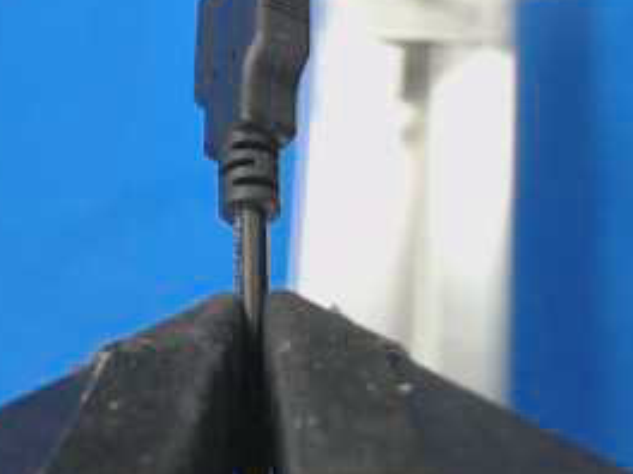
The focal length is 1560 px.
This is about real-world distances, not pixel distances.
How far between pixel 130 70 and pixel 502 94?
6.9 cm

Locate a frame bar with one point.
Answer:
(427, 142)

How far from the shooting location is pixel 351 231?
0.235 meters

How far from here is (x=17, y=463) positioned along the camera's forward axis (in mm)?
105

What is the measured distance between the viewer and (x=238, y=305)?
0.497 ft

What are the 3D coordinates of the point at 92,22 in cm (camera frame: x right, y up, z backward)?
(-4.0, 3.9, -27.9)

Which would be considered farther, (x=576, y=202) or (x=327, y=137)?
(x=576, y=202)

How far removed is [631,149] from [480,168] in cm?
4.8

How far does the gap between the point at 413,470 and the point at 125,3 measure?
0.632 feet

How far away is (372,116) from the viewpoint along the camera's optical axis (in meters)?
0.244

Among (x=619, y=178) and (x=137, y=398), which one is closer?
(x=137, y=398)

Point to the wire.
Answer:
(252,22)

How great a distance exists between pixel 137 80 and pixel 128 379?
0.511ft

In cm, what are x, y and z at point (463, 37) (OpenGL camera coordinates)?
(2.3, 3.1, -24.6)

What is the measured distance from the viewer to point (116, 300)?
255 millimetres

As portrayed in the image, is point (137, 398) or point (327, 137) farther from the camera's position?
point (327, 137)

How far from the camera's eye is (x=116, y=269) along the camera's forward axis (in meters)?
0.258

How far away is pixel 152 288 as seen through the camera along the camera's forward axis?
0.257 meters

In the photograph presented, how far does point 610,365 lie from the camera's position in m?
0.257
